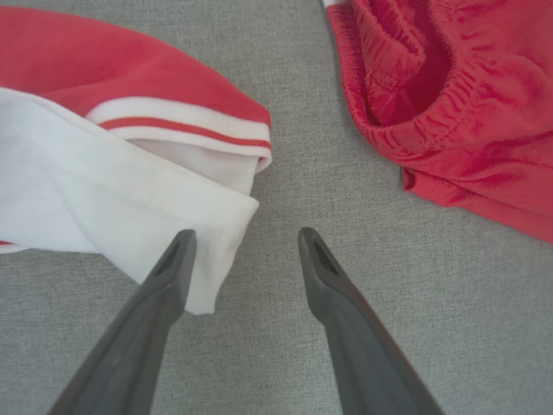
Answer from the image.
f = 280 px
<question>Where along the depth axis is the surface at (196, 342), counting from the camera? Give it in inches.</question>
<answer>In camera coordinates, the surface at (196, 342) has a depth of 5.7 inches.</answer>
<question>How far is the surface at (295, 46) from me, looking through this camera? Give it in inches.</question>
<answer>The distance between the lens and the surface at (295, 46) is 6.3 inches.</answer>
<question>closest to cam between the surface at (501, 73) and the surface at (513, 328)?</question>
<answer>From the camera's viewpoint, the closer of the surface at (501, 73) and the surface at (513, 328) is the surface at (501, 73).</answer>
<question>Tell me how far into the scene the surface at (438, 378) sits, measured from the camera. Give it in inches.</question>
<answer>The surface at (438, 378) sits 6.5 inches from the camera.</answer>
